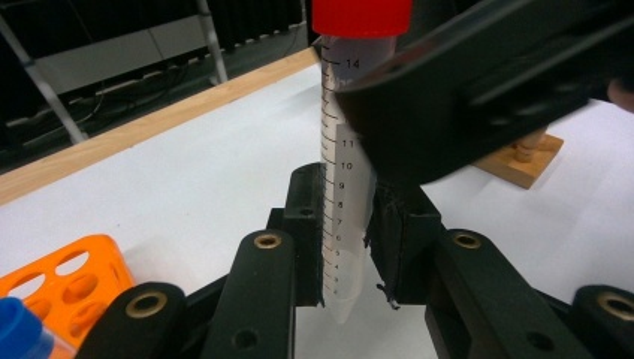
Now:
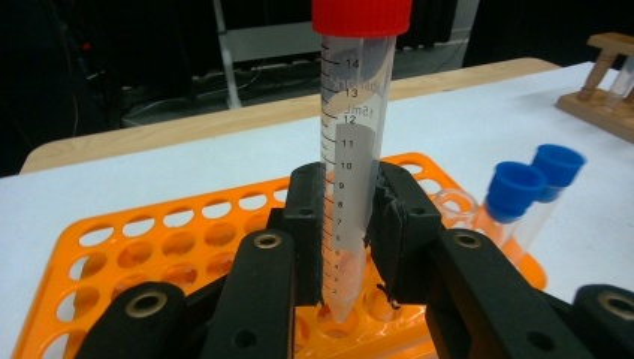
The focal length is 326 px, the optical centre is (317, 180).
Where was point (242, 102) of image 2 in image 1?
[91, 135]
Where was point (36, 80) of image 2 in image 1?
out of view
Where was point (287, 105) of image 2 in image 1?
[35, 168]
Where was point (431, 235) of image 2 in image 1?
on the gripper
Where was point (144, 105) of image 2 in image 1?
out of view
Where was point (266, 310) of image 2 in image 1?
on the gripper
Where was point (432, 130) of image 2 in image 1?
[189, 165]
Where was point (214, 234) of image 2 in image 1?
out of view
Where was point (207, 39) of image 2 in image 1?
[20, 72]
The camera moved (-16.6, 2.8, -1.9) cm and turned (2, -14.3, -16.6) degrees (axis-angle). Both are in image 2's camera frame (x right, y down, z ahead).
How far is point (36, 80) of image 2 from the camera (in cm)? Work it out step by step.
Match in image 1: out of view, so can't triangulate
Depth: about 105.6 cm
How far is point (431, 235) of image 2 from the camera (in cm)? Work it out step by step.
Match in image 1: it moves with the camera, so can't triangulate
Depth: about 7.5 cm
